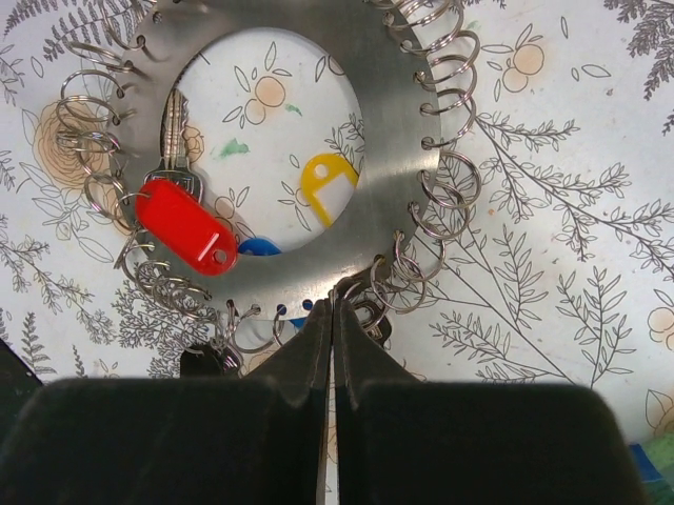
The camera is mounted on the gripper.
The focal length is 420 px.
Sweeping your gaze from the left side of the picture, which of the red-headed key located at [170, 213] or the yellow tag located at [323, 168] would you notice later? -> The yellow tag.
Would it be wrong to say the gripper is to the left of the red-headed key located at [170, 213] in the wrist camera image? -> Yes.
